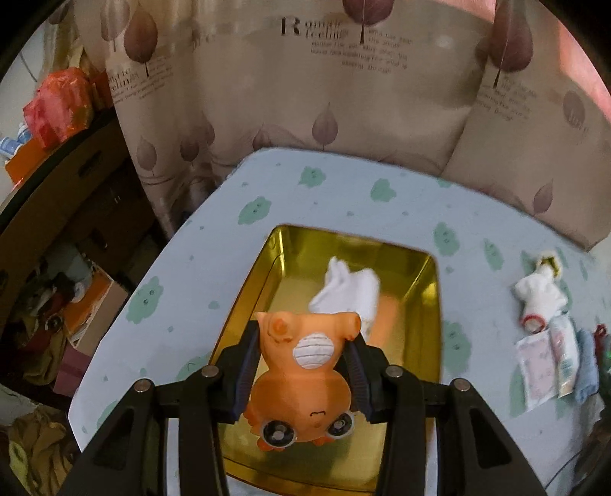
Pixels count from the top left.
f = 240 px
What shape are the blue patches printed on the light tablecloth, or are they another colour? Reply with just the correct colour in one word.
Green

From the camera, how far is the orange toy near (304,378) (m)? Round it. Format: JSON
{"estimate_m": 0.09}

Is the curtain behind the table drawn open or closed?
drawn closed

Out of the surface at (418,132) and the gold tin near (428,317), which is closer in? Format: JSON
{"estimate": "gold tin near (428,317)"}

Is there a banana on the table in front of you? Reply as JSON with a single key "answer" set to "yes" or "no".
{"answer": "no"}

